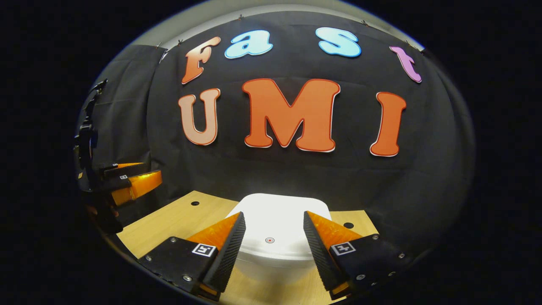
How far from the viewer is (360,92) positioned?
34.9 centimetres

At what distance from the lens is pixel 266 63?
0.385 metres

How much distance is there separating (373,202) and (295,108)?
0.629 metres

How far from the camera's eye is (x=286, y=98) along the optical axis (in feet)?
1.353

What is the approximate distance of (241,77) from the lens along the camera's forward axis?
0.424m

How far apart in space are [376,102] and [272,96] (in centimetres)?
38.7

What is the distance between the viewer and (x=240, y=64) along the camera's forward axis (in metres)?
0.403

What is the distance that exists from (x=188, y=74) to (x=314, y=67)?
0.595 metres

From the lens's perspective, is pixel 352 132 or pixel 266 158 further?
pixel 266 158

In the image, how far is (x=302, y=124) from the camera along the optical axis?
437mm

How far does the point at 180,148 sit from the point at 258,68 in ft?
1.941

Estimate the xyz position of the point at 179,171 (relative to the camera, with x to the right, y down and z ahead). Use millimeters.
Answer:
(-522, 98, 632)

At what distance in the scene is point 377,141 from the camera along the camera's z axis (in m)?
0.399

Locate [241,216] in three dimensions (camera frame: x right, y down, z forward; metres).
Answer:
(-0.035, 0.079, 0.139)

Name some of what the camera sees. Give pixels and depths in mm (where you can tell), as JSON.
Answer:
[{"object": "wooden table", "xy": [169, 220], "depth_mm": 459}, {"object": "bin", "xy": [275, 237]}]

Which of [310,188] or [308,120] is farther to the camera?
[310,188]

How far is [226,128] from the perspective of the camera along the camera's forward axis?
0.528 m
